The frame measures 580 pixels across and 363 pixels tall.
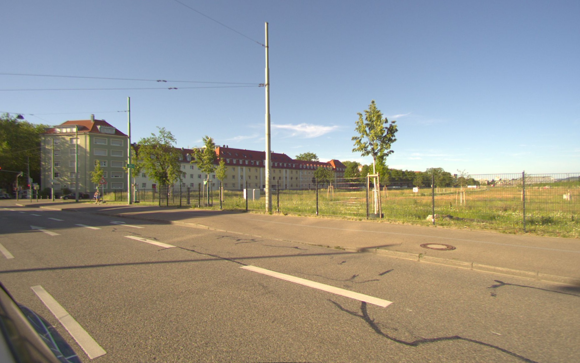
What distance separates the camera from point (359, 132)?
14.7 meters

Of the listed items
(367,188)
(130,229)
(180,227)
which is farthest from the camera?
(367,188)

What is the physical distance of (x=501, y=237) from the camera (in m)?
8.34

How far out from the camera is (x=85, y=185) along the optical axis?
78342 mm

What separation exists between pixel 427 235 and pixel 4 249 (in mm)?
11451

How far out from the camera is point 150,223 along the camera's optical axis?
50.2 ft

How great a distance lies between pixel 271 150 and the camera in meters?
16.3

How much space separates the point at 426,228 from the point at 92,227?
13.3 meters

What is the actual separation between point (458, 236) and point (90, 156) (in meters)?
89.9

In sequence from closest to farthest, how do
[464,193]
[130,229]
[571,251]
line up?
[571,251] < [130,229] < [464,193]

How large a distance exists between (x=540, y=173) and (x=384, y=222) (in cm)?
492

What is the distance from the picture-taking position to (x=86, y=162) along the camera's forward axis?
78.6 meters

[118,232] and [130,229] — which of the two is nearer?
[118,232]

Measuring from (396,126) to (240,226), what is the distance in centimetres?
839

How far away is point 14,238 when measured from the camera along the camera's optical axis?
9.74 metres

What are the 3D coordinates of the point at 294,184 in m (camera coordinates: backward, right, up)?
(-14.85, 0.44, -0.18)

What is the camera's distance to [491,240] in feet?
26.3

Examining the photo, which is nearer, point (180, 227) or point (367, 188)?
point (180, 227)

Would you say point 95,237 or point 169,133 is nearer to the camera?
point 95,237

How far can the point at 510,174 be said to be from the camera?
901 cm

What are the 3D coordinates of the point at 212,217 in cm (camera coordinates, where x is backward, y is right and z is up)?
(-1564, -380, -184)

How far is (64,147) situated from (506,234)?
96.3m

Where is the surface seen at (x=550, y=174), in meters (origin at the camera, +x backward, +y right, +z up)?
(-8.49, 7.46, 0.15)
